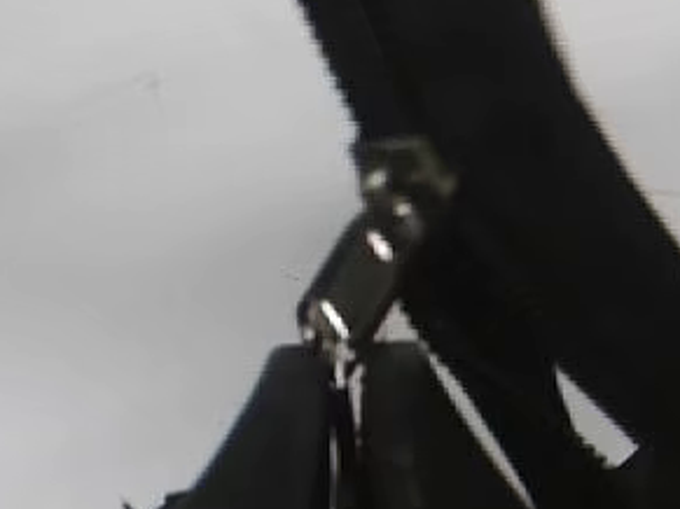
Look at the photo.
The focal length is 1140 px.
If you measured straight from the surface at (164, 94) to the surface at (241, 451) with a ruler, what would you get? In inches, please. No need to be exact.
13 inches
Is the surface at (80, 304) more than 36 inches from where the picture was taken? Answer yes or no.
No
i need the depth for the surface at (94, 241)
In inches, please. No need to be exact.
16 inches
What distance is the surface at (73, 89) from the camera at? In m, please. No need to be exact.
0.43 metres
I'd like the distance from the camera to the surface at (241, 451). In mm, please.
95 millimetres
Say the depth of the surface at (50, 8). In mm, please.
463 millimetres
